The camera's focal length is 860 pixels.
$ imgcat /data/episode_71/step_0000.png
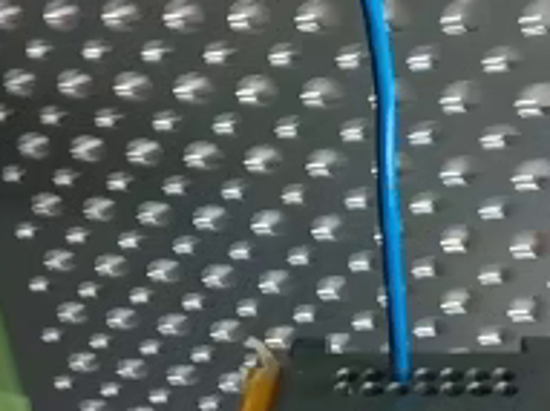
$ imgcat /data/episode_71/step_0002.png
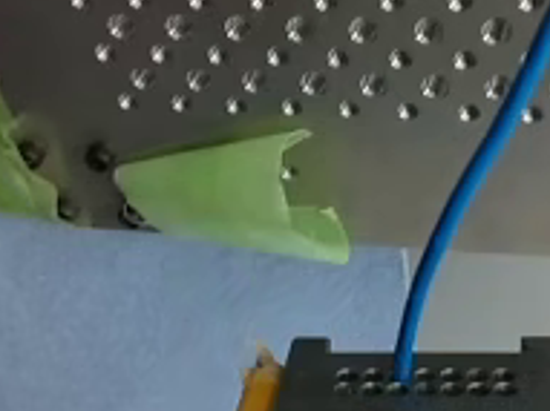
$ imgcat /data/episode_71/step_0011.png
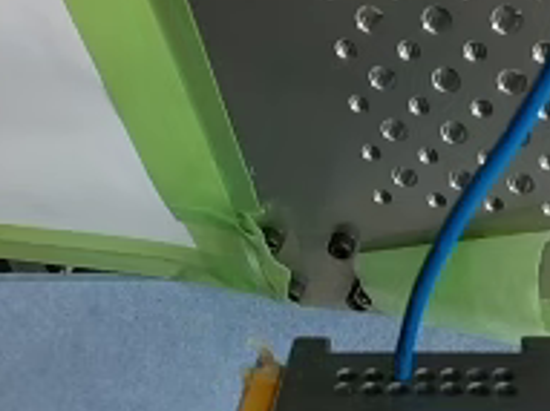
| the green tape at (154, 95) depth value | 32 cm |
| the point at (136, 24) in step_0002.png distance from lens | 29 cm |
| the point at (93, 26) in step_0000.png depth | 27 cm |
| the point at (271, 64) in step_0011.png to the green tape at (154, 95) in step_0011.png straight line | 5 cm |
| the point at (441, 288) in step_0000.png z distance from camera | 25 cm |
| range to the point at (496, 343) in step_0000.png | 25 cm |
